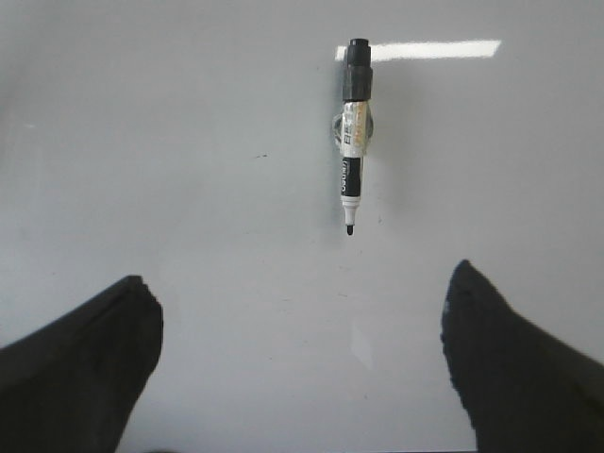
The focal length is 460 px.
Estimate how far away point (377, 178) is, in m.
0.35
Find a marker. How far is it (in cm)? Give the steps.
Position in the image: (355, 129)
Edges: (348, 233), (361, 39)
Span in the image = √((361 − 348)² + (233 − 39)²) = 194 px
Real span ≈ 13.4 cm
Distance = focal length × real span / span in the image = 460 × 13.4 / 194 = 31.8 cm
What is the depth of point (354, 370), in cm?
39.7
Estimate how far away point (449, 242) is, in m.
0.36
